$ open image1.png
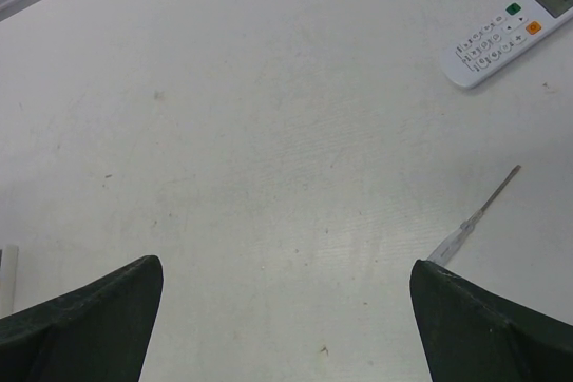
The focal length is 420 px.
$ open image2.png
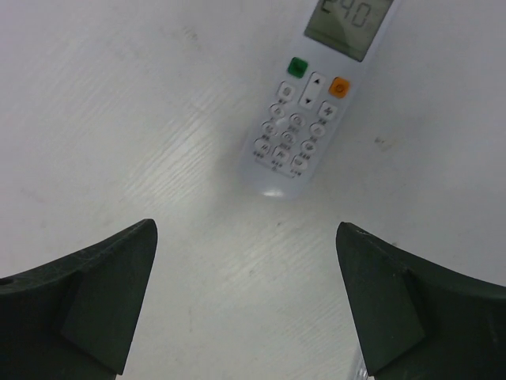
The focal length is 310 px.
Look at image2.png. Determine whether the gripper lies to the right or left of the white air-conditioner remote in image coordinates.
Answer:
left
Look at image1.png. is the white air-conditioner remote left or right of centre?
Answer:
right
